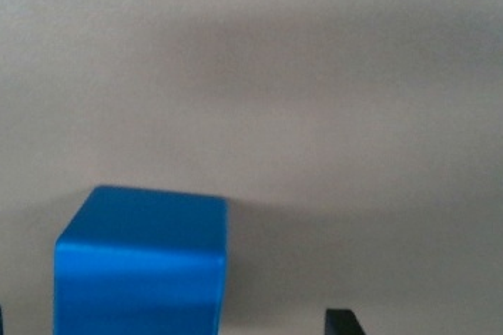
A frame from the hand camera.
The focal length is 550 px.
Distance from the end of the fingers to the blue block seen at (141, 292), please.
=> 0.6 inches, roughly.
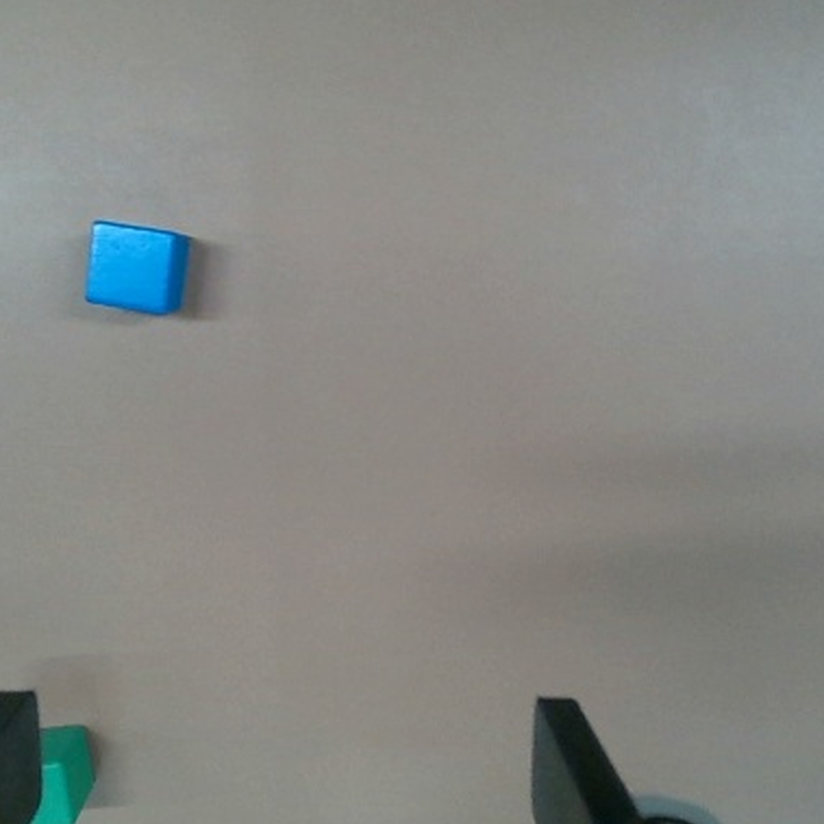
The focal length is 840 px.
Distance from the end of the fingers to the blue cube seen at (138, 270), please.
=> 15.2 inches, roughly.
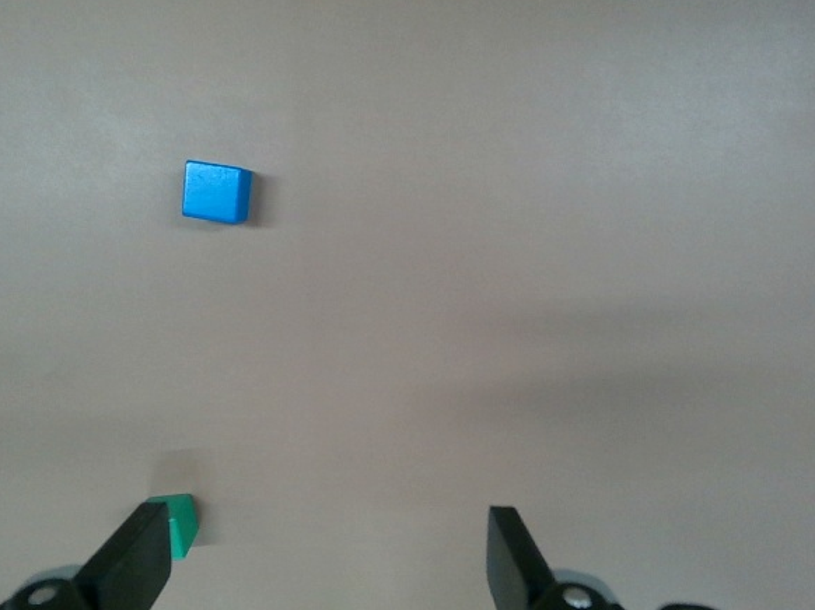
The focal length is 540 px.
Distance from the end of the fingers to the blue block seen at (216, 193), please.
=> 15.0 inches, roughly.
